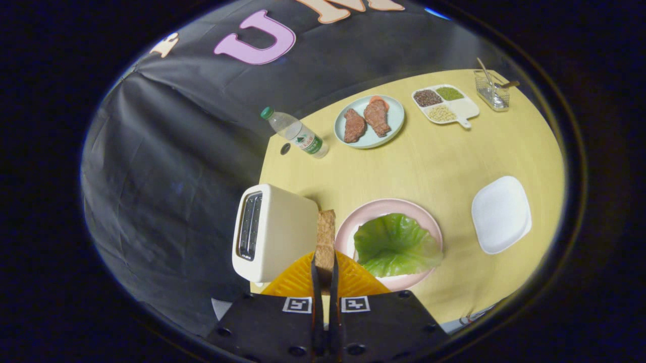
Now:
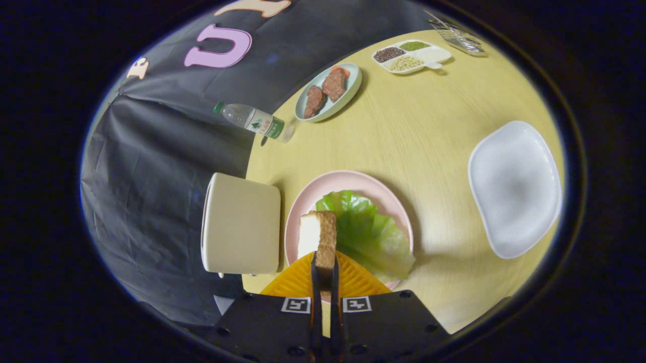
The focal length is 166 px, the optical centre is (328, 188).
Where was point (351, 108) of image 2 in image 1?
[392, 143]
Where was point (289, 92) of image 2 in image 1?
[311, 104]
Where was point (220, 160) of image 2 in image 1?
[229, 161]
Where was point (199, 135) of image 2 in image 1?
[210, 131]
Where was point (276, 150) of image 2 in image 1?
[304, 163]
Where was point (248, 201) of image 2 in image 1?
[297, 214]
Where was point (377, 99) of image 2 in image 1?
[415, 141]
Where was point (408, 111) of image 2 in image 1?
[438, 159]
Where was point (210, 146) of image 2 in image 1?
[220, 145]
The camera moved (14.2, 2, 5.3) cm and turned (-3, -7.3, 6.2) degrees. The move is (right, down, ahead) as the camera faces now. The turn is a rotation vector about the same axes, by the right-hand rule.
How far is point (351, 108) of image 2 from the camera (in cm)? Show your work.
Match in image 1: (392, 143)
Lens distortion: too large to triangulate
Depth ≈ 29.2 cm
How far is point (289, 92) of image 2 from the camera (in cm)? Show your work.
Match in image 1: (311, 104)
Lens distortion: too large to triangulate
Depth ≈ 61.9 cm
